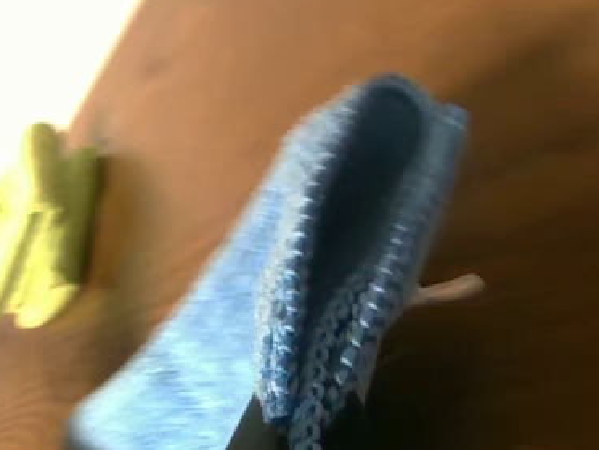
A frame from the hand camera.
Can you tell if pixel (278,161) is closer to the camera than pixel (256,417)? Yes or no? no
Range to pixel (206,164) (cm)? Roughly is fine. Its depth is about 26 centimeters.
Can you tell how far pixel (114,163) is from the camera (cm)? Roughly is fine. Around 40 centimeters.
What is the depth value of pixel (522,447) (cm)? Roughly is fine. Maybe 11 centimeters.
